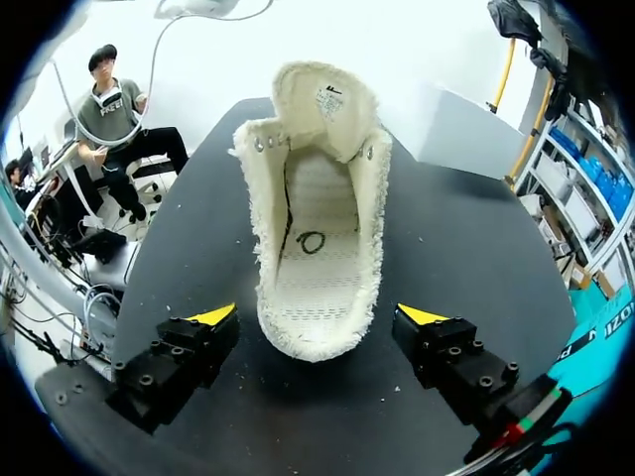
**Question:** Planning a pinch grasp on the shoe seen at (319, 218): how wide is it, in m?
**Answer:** 0.078m

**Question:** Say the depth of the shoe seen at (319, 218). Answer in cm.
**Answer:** 19.6cm

